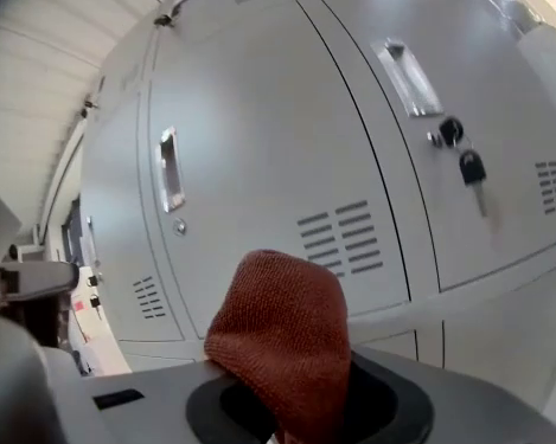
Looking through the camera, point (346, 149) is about 15.7 cm away.
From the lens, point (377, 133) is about 14.8 cm away.
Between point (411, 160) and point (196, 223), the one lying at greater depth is point (196, 223).
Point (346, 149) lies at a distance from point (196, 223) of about 17.9 cm.
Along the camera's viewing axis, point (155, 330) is 24.2 cm out.
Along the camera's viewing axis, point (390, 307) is 13.7 cm out.
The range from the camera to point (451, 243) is 12.1 cm.
